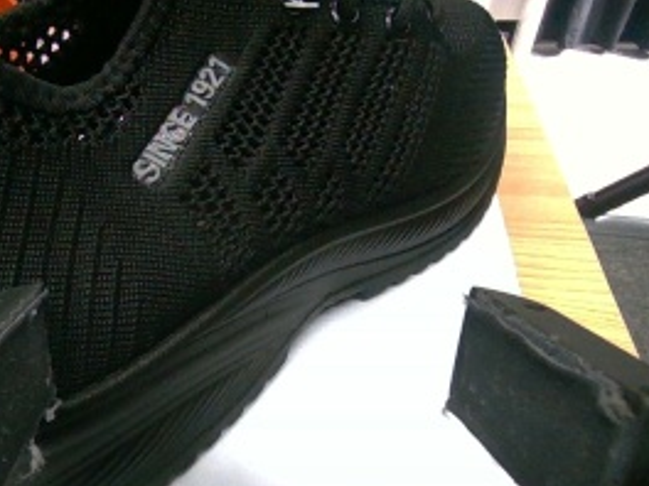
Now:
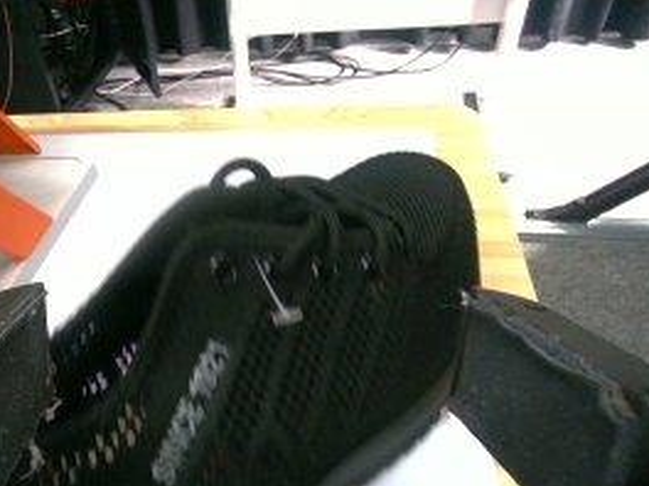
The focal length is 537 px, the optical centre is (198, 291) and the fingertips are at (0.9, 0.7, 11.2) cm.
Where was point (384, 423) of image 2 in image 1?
[400, 203]
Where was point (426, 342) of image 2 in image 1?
[452, 131]
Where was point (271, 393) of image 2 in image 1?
[277, 123]
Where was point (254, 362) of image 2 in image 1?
[259, 86]
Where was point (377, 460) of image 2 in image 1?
[387, 265]
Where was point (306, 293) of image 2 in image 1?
[322, 32]
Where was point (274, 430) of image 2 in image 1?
[277, 156]
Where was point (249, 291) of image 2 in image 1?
[259, 12]
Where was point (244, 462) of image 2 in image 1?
[241, 182]
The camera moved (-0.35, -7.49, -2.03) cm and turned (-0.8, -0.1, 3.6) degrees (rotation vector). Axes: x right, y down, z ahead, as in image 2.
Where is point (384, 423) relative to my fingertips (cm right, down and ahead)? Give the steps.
Match in image 1: (400, 203)
Lens distortion: small
Corrected for the turn = (400, 203) rotated by (0.8, 0.1, -3.6) degrees = (395, 183)
Shift in y = 183 - 423 = -240 px
Pixels from centre = 183 - 291 = -108 px
Depth = (focal length × move down - pixels from centre × move ahead) / shift = (537 × (-7.49) - (-108) × (-2.03)) / (-240) = (-4022.13 - 219.24) / (-240) = -4241.37 / (-240) = 17.7 cm
Right of the camera = (x - centre x) × depth / focal length = (384 - 198) × 17.7 / 537 = 6.1 cm
Down from the camera = (y - centre y) × depth / focal length = (423 - 291) × 17.7 / 537 = 4.4 cm
Offset = (right, down, depth) - fingertips = (6.1, 4.4, 17.7) - (0.9, 0.7, 11.2) = (5.2, 3.7, 6.5) cm
Would closing now pinch that exact spot? no
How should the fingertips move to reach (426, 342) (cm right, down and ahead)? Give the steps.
Match in image 1: (452, 131)
Lens distortion: small
Corrected for the turn = (452, 131) rotated by (0.8, 0.1, -3.6) degrees = (443, 107)
Shift in y = 107 - 342 = -235 px
Pixels from centre = 107 - 291 = -184 px
Depth = (focal length × move down - pixels from centre × move ahead) / shift = (537 × (-7.49) - (-184) × (-2.03)) / (-235) = (-4022.13 - 373.52) / (-235) = -4395.65 / (-235) = 18.7 cm
Right of the camera = (x - centre x) × depth / focal length = (426 - 198) × 18.7 / 537 = 7.9 cm
Down from the camera = (y - centre y) × depth / focal length = (342 - 291) × 18.7 / 537 = 1.8 cm
Offset = (right, down, depth) - fingertips = (7.9, 1.8, 18.7) - (0.9, 0.7, 11.2) = (7.0, 1.1, 7.5) cm
Would closing now pinch that exact spot? no
